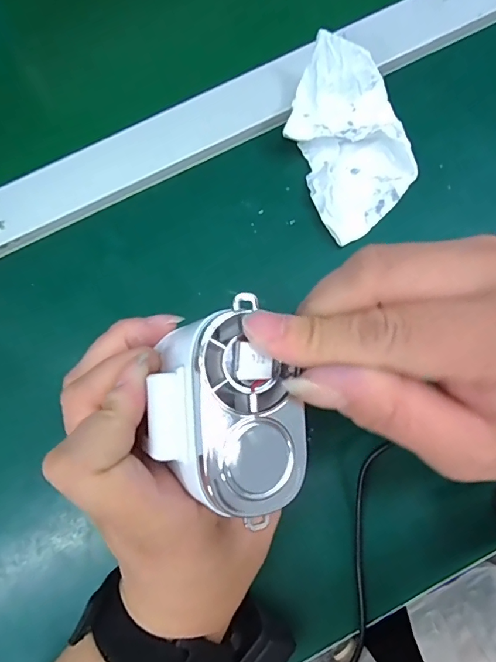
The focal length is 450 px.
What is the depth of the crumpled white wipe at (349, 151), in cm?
28.5
